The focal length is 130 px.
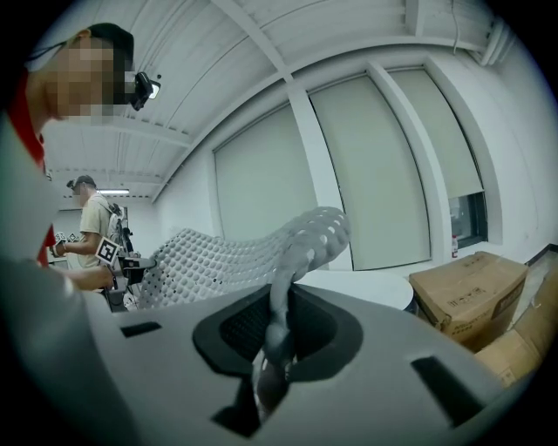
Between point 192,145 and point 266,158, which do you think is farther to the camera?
point 192,145

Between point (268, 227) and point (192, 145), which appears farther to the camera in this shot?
point (192, 145)

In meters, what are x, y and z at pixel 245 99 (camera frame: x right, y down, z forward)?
(-0.448, -1.601, 1.365)

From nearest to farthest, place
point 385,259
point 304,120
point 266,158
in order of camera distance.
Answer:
point 385,259
point 304,120
point 266,158

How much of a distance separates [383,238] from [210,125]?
8.859ft

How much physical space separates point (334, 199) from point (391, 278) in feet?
2.493

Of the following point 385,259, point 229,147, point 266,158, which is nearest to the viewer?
point 385,259

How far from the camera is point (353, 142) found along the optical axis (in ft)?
3.560

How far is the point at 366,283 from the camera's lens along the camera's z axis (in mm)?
756

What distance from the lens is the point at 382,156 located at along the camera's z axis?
96.8cm

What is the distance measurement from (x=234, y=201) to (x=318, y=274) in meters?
1.514

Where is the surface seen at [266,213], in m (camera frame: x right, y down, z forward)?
(-0.158, -0.073, 1.625)

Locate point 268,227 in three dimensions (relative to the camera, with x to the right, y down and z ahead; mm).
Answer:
(-136, 100, 1621)

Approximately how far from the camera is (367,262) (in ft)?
3.550

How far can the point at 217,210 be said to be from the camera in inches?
81.05

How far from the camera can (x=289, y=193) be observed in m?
1.466

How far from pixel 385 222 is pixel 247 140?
6.586 feet

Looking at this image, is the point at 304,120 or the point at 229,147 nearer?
the point at 304,120

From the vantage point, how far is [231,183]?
1922 millimetres

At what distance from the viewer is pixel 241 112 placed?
5.066ft

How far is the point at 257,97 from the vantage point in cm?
140.1

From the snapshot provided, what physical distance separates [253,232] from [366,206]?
136.1 cm

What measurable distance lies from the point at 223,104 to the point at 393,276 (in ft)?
9.127
